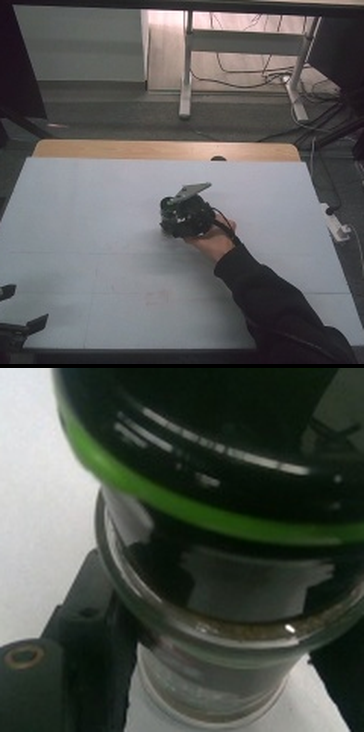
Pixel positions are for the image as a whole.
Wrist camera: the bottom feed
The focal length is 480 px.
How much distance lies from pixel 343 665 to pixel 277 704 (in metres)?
0.05

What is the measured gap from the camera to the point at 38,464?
16.8 cm

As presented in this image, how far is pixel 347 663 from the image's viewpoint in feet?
0.27

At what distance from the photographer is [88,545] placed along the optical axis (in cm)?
15.3

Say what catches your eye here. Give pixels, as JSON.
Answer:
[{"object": "glossy black green-ringed lid", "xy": [243, 617]}]

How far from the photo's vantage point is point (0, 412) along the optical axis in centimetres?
18.0

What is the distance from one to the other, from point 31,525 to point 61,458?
29 millimetres

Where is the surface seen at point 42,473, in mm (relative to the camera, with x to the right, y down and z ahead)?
(-49, -27, 167)

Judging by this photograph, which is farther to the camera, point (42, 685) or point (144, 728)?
point (144, 728)

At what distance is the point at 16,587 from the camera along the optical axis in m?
0.15

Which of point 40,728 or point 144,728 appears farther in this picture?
point 144,728

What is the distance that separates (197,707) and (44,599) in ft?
0.22

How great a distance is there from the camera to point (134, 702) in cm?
11.8

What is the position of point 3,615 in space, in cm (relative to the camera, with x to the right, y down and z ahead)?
(-5.4, 2.0, 14.1)

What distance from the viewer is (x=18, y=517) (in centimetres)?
15.8

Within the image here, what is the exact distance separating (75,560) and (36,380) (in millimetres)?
85

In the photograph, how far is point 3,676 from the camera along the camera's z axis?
60mm
